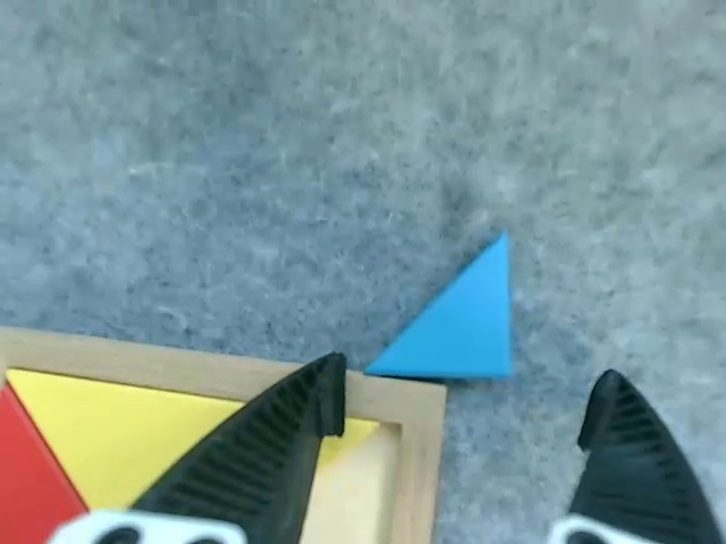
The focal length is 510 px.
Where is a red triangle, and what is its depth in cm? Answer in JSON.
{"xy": [39, 499], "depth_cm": 12.6}
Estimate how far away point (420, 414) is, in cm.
11.9
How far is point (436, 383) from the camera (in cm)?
12.7
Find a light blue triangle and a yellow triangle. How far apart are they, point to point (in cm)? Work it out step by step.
Light blue triangle: at (457, 339), depth ≈ 11.8 cm
Yellow triangle: at (115, 435), depth ≈ 12.5 cm
Gap across the image ≈ 8.6 cm
Depth gap = 12.5 - 11.8 = 0.7 cm
Straight-line distance = √(gap across the image² + depth gap²) = √(8.6² + 0.7²) = 8.6 cm
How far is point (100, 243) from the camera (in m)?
0.140
